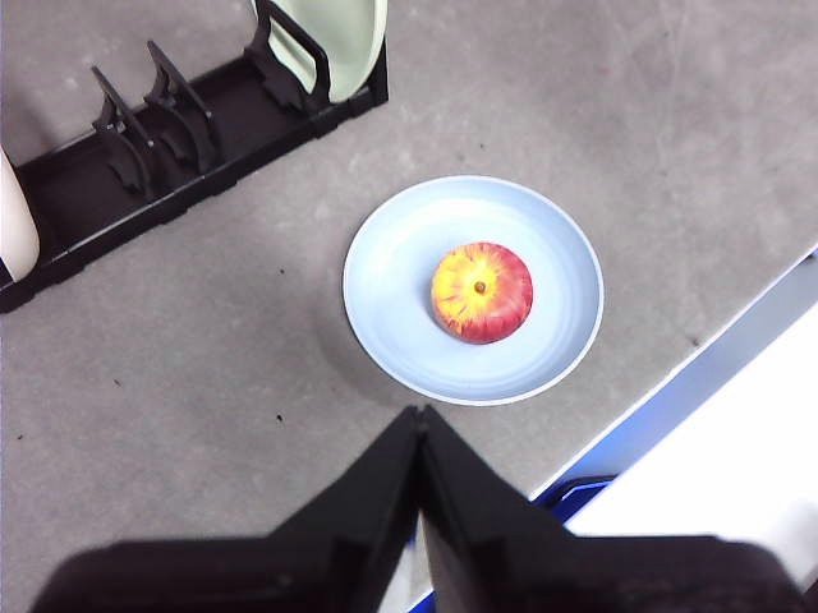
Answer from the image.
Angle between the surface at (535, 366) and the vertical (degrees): 69
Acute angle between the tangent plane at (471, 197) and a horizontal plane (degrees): 27
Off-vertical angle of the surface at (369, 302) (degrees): 68
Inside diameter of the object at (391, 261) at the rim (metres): 0.187
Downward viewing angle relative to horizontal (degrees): 64
